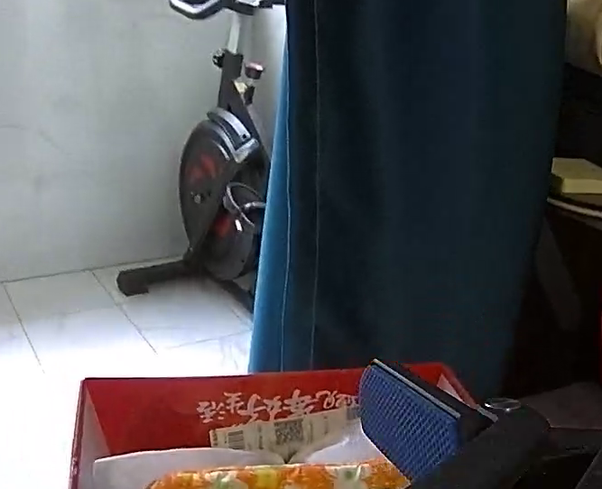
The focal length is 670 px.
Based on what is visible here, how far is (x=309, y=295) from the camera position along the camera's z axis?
664 mm

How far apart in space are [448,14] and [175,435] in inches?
16.90

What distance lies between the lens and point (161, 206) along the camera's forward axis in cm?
226.2

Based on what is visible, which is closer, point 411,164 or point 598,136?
point 411,164

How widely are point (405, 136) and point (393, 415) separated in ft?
1.688

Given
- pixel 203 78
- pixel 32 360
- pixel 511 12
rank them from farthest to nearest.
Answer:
1. pixel 203 78
2. pixel 32 360
3. pixel 511 12

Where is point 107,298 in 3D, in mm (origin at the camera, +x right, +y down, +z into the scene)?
(-589, 169, 2021)

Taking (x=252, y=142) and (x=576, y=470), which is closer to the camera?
(x=576, y=470)

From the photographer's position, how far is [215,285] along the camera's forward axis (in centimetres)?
213.9

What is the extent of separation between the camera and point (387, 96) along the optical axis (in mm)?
606

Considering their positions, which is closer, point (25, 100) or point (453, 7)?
point (453, 7)

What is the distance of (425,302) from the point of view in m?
0.697

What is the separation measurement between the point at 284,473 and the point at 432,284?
30.2cm

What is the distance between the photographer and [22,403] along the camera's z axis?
147.1cm

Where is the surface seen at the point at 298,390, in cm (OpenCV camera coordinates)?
(0.0, 11.9, 54.8)

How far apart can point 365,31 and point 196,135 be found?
4.851 feet

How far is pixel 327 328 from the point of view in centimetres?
68.6

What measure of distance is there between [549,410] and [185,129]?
172.3cm

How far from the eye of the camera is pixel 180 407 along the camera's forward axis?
0.528 metres

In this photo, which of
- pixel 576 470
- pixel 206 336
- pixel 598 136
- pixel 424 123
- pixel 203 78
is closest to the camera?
pixel 576 470

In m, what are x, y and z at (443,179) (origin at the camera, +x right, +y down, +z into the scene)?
(0.139, -0.060, 0.641)

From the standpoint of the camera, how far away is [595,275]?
0.968 metres

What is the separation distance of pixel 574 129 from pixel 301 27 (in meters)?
0.400
